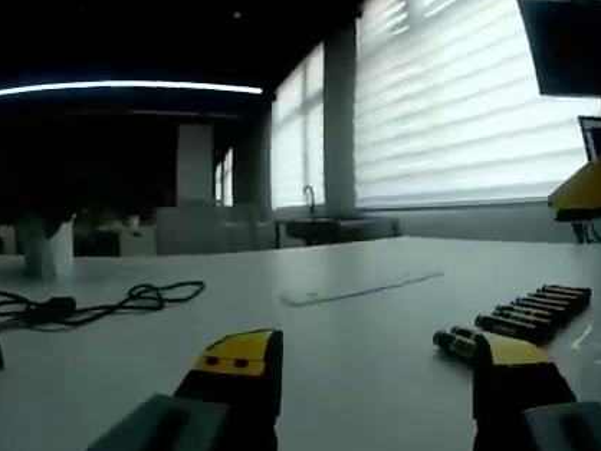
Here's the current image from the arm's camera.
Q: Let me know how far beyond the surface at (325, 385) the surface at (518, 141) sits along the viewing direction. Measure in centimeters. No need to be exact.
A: My estimate is 88 cm.
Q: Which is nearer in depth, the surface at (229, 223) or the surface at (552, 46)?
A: That would be the surface at (552, 46).
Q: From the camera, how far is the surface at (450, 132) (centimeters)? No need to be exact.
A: About 146 cm.
